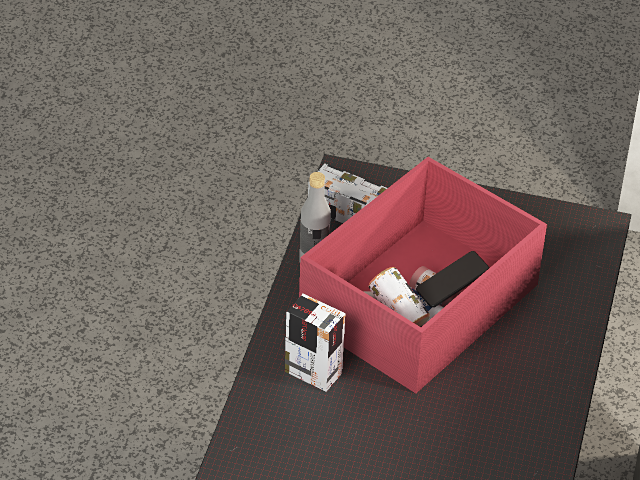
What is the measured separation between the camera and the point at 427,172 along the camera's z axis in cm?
410.1

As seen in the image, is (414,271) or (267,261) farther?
(267,261)

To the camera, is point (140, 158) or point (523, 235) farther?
point (140, 158)

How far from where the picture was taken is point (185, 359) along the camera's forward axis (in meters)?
4.92

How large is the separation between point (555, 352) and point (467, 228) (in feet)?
1.12

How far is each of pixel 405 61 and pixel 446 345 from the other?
6.824 feet

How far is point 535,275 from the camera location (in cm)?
403.8

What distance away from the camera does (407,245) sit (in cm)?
413.9

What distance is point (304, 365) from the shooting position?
3.83 metres

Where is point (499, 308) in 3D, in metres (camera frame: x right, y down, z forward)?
(0.357, 0.136, 3.972)

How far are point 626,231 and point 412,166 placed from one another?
1.35 m

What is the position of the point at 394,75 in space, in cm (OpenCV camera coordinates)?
(21.5, -47.4, 575.3)

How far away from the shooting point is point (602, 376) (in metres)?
4.93

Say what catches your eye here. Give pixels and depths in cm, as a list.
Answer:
- phone (452,279): 394.4 cm
- can (398,296): 385.3 cm

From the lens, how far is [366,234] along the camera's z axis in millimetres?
4019

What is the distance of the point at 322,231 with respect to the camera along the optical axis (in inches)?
157.84

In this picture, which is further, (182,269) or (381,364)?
(182,269)

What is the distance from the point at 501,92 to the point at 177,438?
1.57 m
